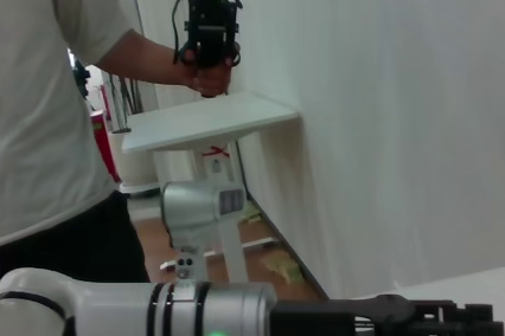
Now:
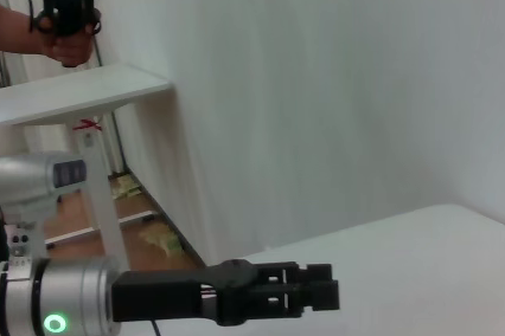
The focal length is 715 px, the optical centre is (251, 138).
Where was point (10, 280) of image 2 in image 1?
[175, 301]
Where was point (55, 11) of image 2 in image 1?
[198, 44]
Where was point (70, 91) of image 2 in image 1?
[200, 119]
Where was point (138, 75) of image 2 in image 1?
[264, 103]
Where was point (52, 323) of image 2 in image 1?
out of view
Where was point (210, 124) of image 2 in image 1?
[337, 154]
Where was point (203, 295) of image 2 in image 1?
[357, 328]
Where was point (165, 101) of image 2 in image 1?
[291, 129]
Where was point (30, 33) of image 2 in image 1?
[174, 65]
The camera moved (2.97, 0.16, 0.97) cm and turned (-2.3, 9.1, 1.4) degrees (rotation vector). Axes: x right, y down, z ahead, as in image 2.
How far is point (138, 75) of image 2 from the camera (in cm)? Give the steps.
Match in image 1: (264, 103)
Lens distortion: small
With the camera's turn undone = (264, 103) rotated by (2.3, -9.1, -1.4) degrees = (148, 75)
Shift in x = 148 - 138 = 10 px
Pixels from centre = 148 - 251 = -103 px
Depth = (focal length × move right - pixels from centre × move ahead) / shift = (715 × 2.97 - (-103) × 0.97) / 10 = (2123.55 - (-99.91)) / 10 = 2223.46 / 10 = 222.3 cm
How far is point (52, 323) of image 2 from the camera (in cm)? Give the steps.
Match in image 1: out of view, so can't triangulate
Depth ≈ 46.1 cm
